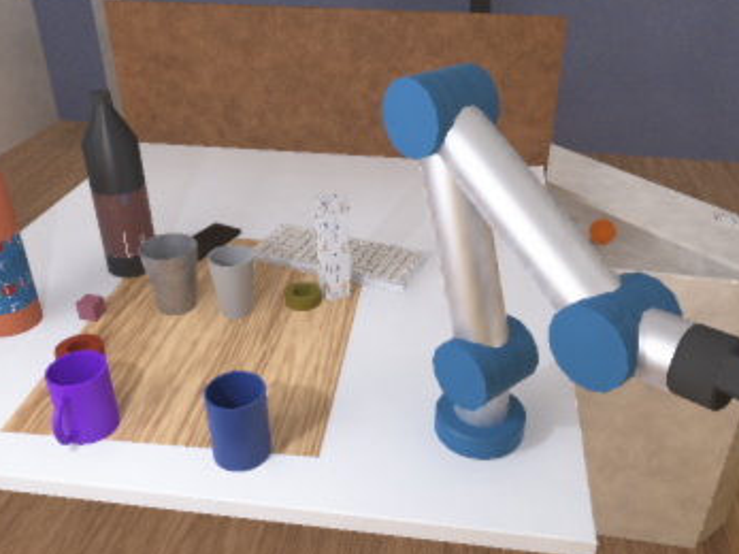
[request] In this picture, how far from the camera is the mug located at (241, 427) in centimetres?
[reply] 81.9cm
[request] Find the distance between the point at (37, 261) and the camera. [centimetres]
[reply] 129.5cm
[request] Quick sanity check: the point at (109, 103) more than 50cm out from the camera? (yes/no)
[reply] yes
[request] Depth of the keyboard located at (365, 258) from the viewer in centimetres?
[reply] 126.2cm
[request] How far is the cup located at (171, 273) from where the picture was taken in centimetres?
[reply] 109.1cm
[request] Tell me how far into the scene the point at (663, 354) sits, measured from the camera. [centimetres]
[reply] 60.9cm
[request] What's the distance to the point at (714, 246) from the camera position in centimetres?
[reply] 155.1cm
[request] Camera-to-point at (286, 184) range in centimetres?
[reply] 158.9cm
